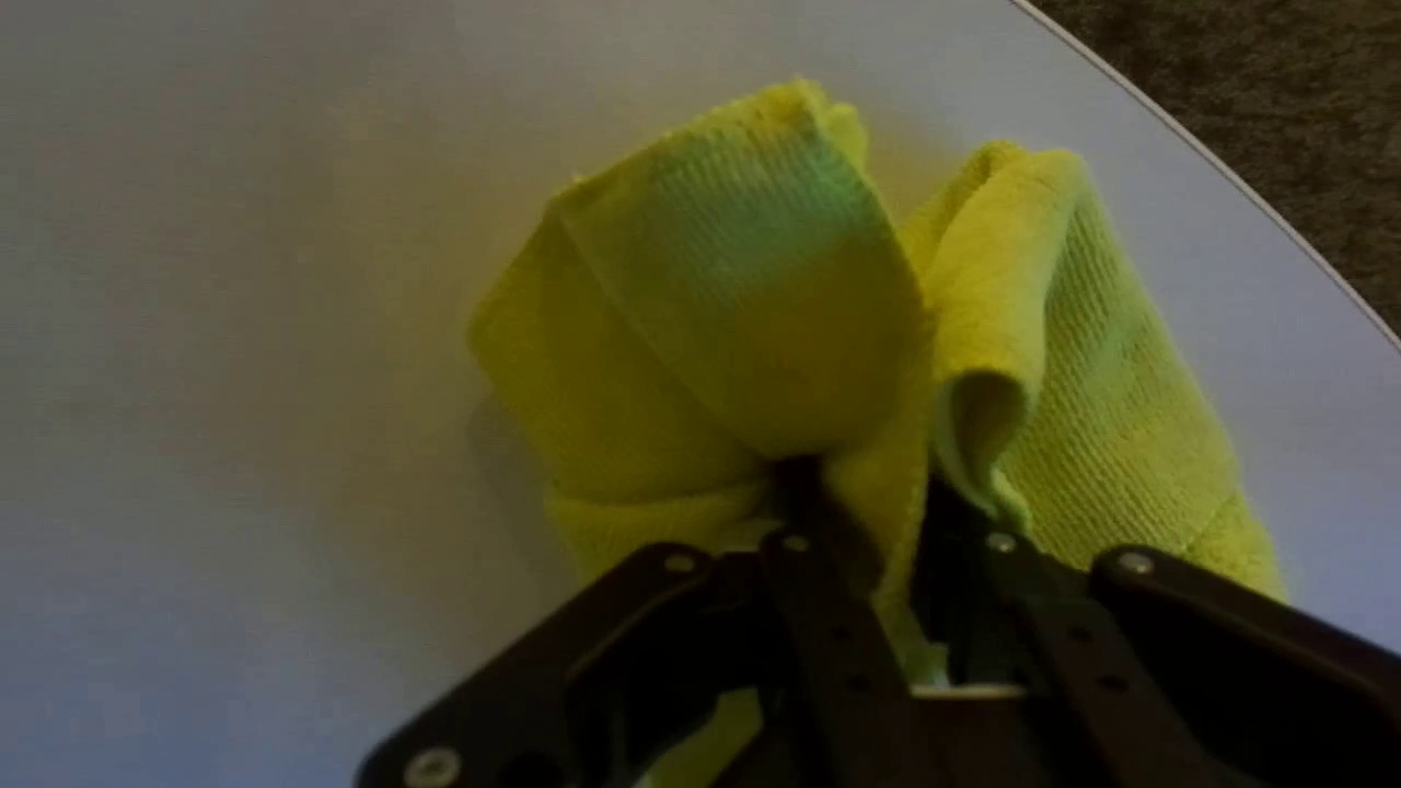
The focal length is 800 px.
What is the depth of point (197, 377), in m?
0.19
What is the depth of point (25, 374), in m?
0.19
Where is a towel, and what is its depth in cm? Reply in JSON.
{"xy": [727, 329], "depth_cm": 14.1}
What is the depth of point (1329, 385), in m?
0.20
